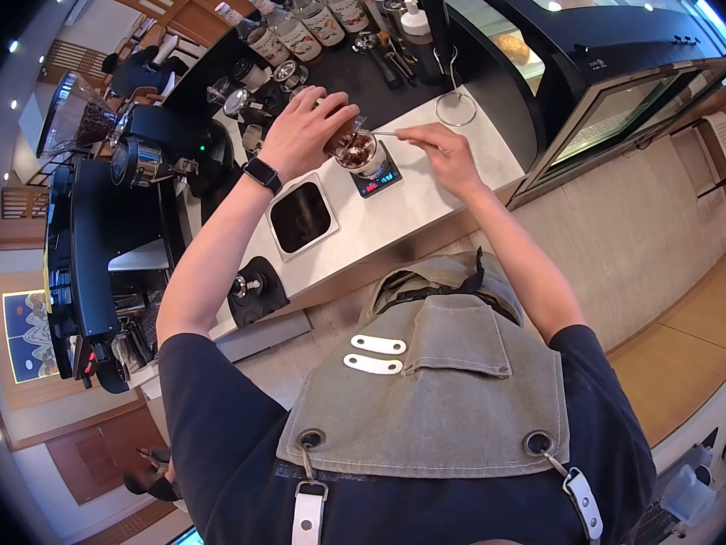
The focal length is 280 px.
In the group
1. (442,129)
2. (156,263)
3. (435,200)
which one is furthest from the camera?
(156,263)

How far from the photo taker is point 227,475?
16.0cm

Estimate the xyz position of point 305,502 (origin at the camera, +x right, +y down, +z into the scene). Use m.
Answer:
(-0.045, 0.169, 0.151)

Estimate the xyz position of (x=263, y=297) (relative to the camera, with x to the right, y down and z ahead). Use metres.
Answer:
(-0.256, 0.062, 0.685)

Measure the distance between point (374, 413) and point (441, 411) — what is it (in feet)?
0.195

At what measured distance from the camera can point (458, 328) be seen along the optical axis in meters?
0.317

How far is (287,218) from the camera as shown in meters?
0.783

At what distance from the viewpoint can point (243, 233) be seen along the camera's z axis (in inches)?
13.15

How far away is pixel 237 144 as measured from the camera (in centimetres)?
72.0

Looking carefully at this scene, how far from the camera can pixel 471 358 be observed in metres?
0.257

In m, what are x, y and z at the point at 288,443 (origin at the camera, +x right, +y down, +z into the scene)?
(-0.066, 0.148, 0.204)

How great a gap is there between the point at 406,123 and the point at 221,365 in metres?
0.572

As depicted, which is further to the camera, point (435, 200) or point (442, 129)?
point (435, 200)

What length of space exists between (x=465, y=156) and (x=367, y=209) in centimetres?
27.4

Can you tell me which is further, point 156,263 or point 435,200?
point 156,263

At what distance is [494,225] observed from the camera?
36.9 cm

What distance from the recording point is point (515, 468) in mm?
144

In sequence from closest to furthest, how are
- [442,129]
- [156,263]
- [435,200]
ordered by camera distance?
[442,129] < [435,200] < [156,263]

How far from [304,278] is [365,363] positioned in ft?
1.263

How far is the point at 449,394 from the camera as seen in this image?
0.222m

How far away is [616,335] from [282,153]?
1.766 m

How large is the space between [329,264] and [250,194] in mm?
317
